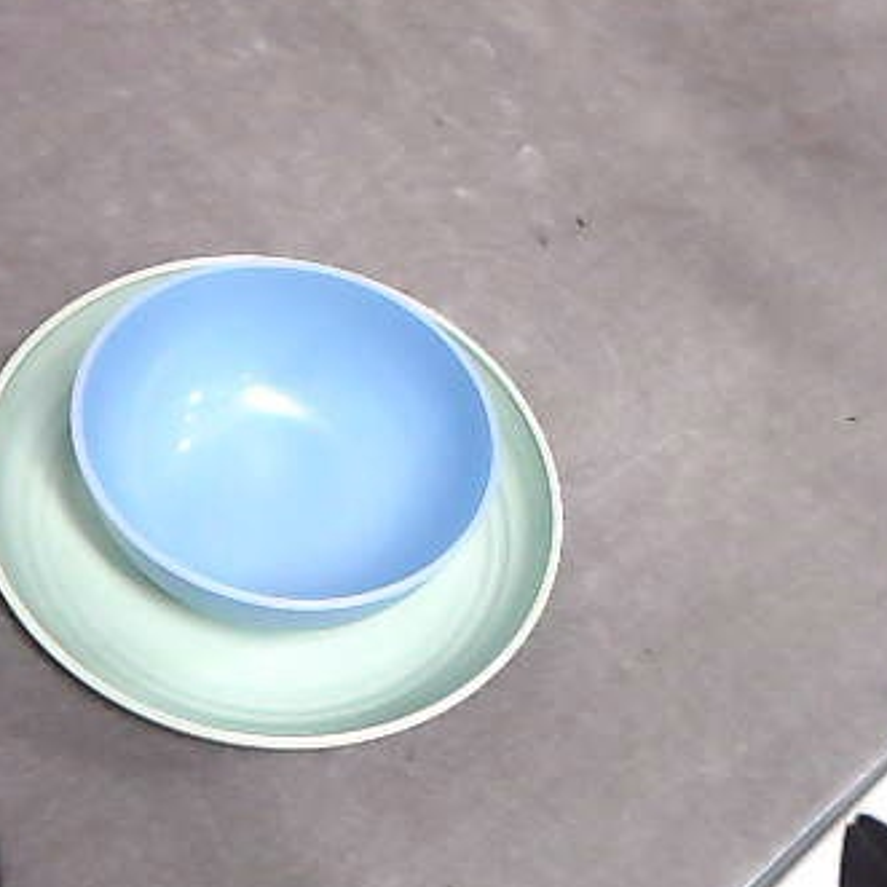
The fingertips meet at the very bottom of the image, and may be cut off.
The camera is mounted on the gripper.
[request] Does the direction the gripper faces take it within 40 millimeters of the blue bowl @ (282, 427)? Write 1 for yes and 0 for no.
[reply] 0
[request] From the fingertips, how far forward (along the gripper axis) is the green plate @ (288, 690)? Use millimeters. Roughly is fine.
[reply] 253
[request] Compared with the jaws, is the green plate on the left or the right?
[reply] left
[request] What is the forward (approach-axis) distance from the jaw tips to the blue bowl? Use millimeters. Roughly is fine.
[reply] 332
